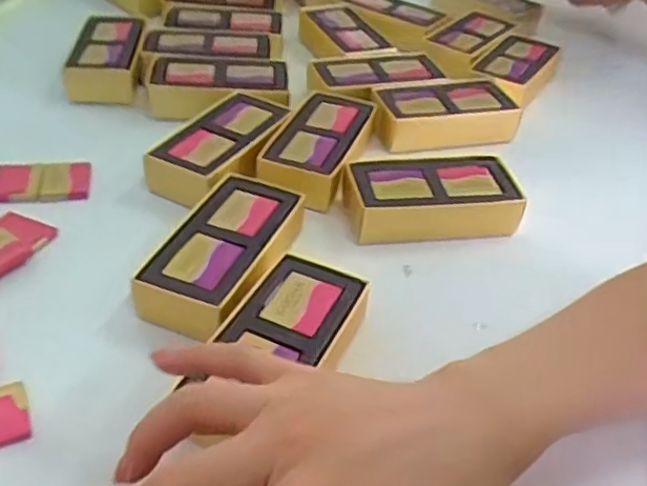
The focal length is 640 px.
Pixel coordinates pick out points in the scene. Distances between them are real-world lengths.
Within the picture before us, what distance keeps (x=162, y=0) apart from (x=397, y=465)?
21.47 inches

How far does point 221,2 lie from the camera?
0.641 meters

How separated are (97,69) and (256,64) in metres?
0.129

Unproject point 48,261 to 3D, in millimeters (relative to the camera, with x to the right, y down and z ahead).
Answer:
(-170, 11, 397)

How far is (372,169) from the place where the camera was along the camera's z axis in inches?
17.42

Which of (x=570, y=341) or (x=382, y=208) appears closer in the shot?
(x=570, y=341)

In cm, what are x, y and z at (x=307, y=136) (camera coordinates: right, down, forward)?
(-1.2, -7.9, 47.5)

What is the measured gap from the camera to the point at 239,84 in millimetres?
521

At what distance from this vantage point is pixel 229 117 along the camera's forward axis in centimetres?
49.4

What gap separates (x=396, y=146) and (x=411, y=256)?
0.129 metres

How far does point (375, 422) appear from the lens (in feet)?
0.775

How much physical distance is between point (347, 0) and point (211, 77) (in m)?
0.219

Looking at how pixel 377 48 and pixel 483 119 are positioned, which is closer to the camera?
pixel 483 119

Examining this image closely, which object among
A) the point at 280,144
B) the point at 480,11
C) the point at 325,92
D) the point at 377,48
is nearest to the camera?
the point at 280,144

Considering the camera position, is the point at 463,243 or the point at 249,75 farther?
the point at 249,75

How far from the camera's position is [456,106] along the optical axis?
1.709ft

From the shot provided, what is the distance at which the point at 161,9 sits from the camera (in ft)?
2.045

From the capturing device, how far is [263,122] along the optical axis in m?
0.486

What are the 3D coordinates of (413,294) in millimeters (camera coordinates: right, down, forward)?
(57, 32, 407)

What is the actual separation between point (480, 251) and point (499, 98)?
16.5 centimetres

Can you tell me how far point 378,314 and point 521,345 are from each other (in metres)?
0.127

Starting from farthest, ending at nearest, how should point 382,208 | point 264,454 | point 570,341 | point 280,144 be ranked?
point 280,144 > point 382,208 > point 570,341 > point 264,454

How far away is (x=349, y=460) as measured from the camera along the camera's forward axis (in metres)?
0.219
